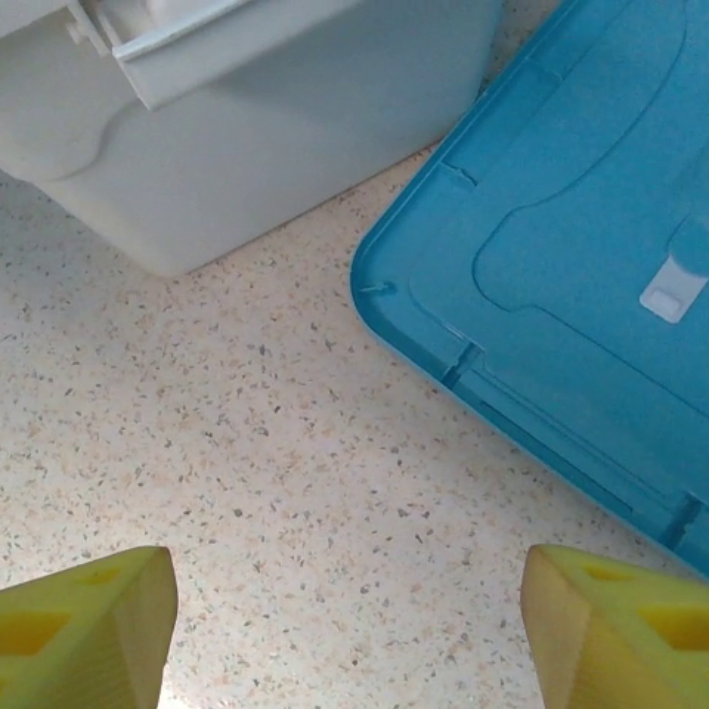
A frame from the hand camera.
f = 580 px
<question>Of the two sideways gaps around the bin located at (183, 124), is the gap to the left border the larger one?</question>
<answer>No</answer>
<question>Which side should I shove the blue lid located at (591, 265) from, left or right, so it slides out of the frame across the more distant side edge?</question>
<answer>Right</answer>
